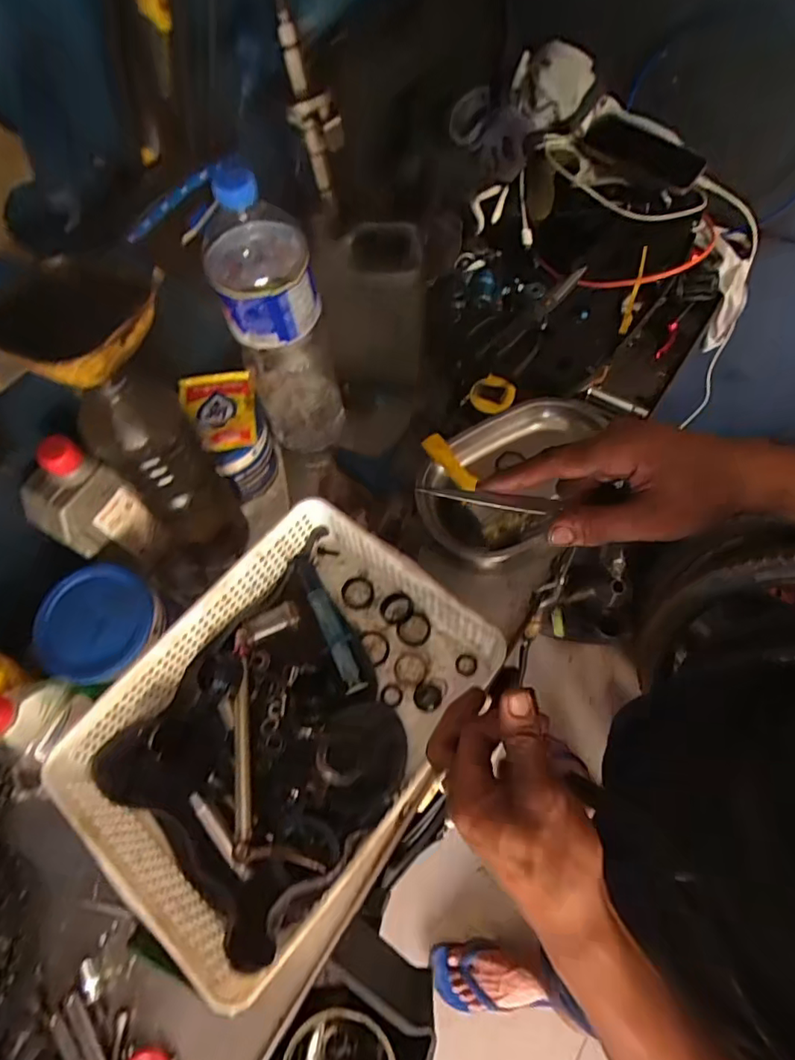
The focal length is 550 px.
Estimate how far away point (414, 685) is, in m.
0.45
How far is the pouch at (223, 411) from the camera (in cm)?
57.7
